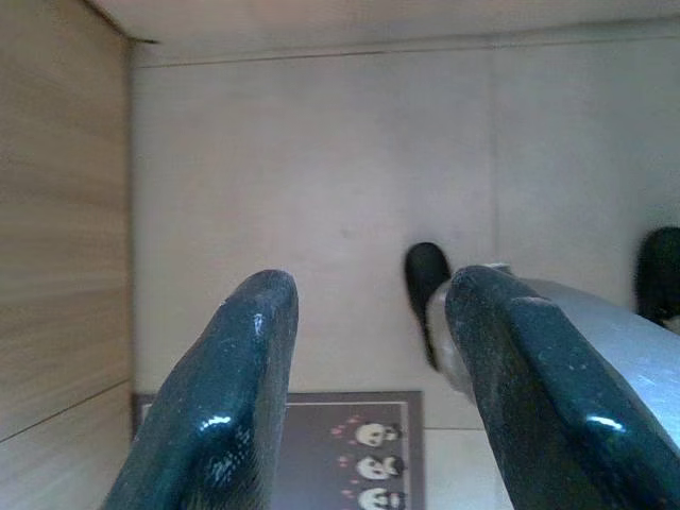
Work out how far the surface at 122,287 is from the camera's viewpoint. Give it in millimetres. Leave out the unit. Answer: 645
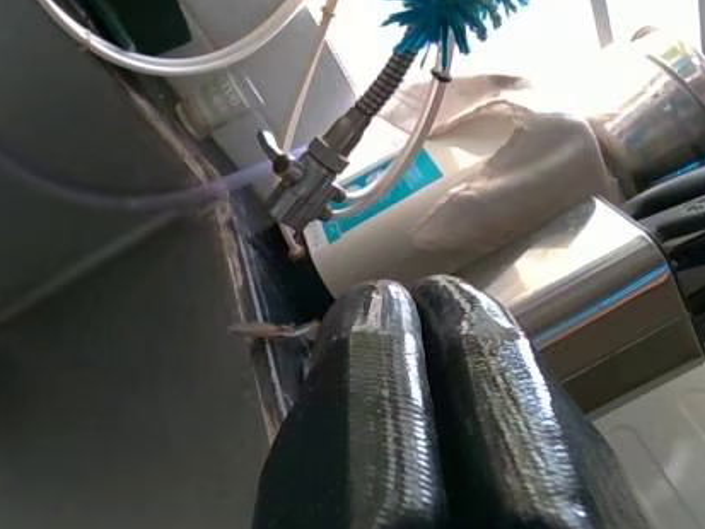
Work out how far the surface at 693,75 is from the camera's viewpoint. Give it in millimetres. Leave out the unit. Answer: 519
